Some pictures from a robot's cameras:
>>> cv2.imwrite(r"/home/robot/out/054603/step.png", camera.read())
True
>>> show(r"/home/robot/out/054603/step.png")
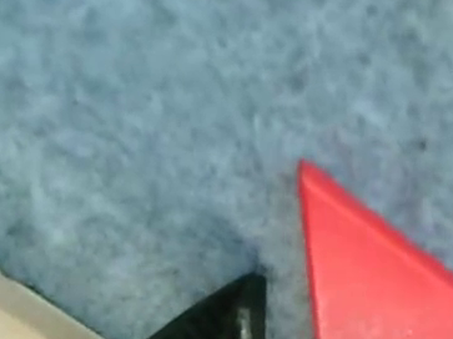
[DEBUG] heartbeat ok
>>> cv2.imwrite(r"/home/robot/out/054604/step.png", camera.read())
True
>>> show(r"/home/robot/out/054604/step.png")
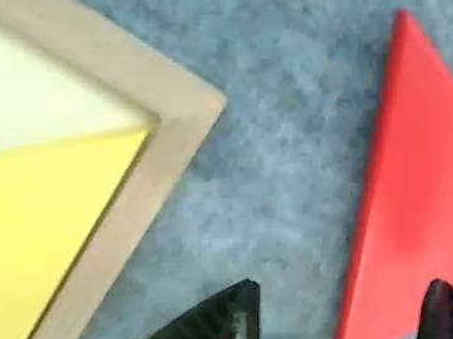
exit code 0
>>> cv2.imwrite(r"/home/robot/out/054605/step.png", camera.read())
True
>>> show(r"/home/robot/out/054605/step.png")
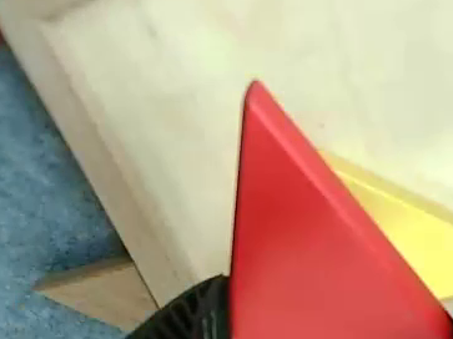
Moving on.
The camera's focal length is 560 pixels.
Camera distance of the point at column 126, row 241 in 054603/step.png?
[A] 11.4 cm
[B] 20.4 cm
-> A
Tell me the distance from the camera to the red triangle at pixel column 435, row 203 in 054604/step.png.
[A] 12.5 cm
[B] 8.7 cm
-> A
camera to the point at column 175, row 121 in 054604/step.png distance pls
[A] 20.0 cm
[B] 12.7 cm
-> B
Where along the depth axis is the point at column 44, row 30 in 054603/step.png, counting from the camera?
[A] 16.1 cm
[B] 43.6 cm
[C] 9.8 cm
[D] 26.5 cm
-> C
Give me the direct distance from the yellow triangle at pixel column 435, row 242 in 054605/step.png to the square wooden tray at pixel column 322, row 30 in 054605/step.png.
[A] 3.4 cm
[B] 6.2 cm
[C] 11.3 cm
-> B
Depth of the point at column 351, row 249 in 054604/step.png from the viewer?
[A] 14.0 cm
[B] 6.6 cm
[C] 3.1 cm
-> A
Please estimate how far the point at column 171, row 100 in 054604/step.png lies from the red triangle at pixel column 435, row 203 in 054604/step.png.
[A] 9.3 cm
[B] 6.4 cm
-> B
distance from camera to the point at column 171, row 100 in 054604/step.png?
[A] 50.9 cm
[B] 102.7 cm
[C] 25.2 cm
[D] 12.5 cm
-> D
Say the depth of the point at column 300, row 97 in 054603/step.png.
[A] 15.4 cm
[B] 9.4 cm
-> B
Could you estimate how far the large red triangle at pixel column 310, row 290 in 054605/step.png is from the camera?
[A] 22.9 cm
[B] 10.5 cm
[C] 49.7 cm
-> B
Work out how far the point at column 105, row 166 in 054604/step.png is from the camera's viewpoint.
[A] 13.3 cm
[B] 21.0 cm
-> A
